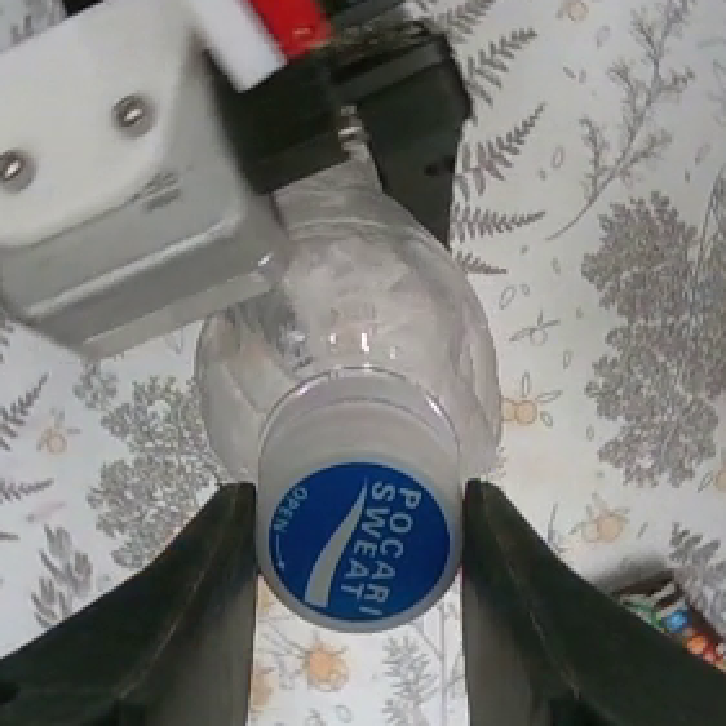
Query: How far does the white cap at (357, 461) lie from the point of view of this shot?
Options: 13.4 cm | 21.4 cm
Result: 13.4 cm
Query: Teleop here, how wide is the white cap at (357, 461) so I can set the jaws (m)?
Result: 0.027 m
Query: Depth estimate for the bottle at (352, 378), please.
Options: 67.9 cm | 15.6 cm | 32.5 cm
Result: 15.6 cm
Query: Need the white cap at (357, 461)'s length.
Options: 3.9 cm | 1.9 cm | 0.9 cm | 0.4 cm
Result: 3.9 cm
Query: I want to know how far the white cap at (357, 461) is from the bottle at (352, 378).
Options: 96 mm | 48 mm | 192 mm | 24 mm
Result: 24 mm
